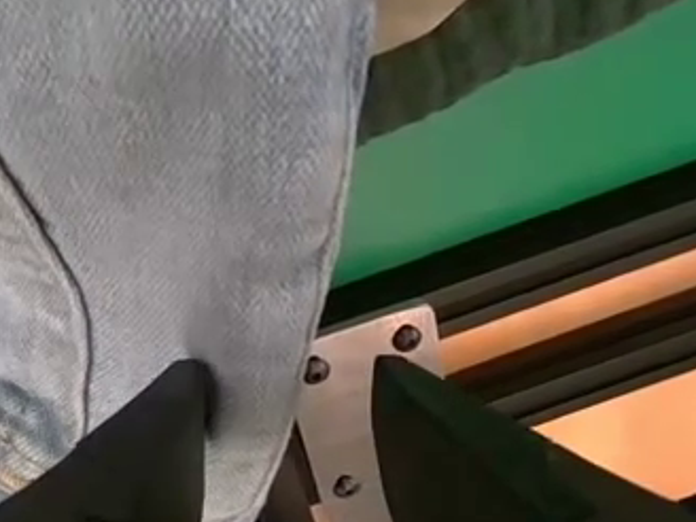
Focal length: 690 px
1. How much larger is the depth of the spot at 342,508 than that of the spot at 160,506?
Just about 19.5 centimeters.
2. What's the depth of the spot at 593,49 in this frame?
I'd estimate 22.2 centimeters.
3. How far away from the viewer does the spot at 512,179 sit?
Somewhere near 23.5 centimeters.
